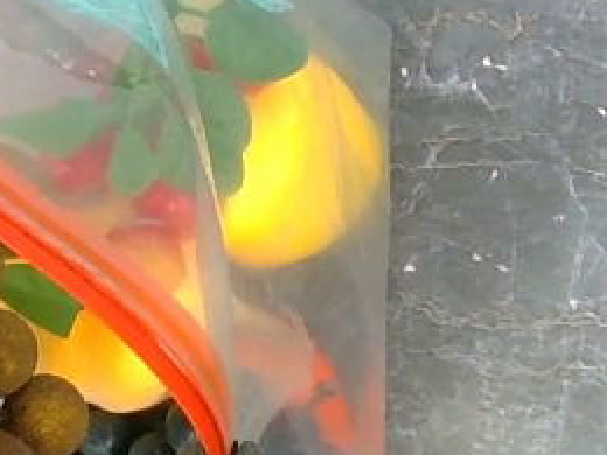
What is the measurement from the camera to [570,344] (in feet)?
1.183

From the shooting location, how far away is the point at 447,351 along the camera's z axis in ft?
1.197

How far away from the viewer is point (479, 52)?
0.369 metres

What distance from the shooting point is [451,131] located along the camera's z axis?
36.9 centimetres

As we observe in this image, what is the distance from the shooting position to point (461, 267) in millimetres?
366

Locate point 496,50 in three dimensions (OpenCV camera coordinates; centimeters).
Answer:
(7.3, -6.7, 36.8)

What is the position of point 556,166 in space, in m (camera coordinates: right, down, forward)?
(0.097, -0.022, 0.364)

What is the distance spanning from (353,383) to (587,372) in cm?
9.1

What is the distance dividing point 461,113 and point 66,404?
0.721 feet

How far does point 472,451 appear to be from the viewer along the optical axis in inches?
14.25

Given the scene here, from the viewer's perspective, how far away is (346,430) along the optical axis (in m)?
0.359

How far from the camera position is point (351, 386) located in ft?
1.172

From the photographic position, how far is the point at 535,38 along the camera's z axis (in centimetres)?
36.7

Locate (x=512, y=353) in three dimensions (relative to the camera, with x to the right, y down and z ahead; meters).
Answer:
(0.082, 0.050, 0.363)
